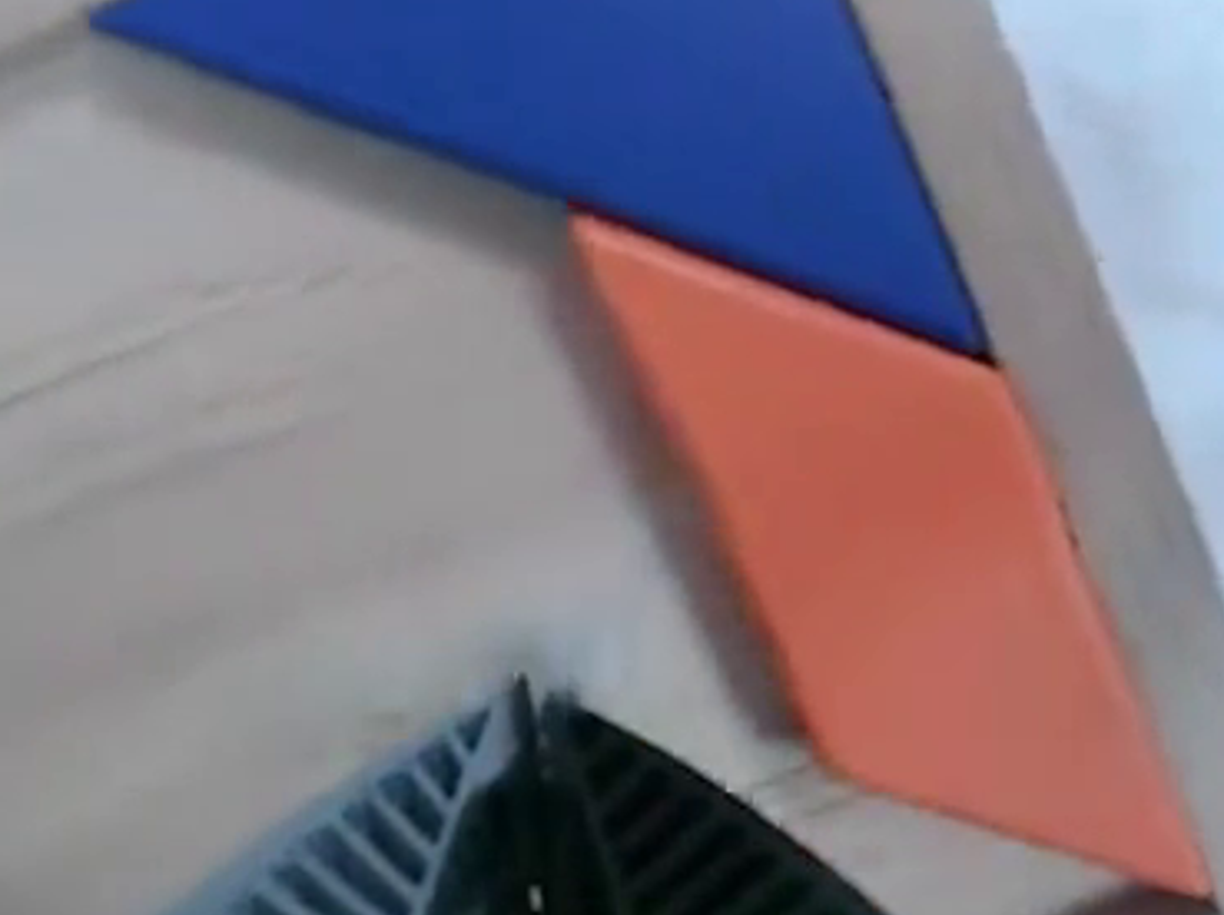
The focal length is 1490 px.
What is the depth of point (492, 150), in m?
0.110
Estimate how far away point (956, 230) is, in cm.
11.5
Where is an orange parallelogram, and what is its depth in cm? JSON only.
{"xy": [903, 525], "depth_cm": 11.7}
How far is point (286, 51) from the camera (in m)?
0.109
